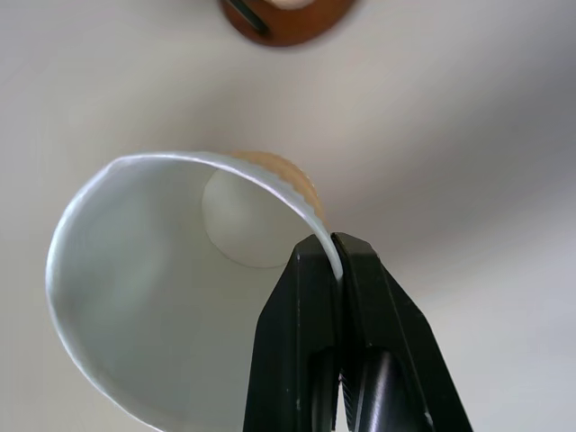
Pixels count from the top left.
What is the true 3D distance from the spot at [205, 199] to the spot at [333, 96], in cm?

12.5

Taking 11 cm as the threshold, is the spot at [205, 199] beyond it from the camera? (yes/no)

Yes

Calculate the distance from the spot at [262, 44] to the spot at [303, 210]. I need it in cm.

20.5

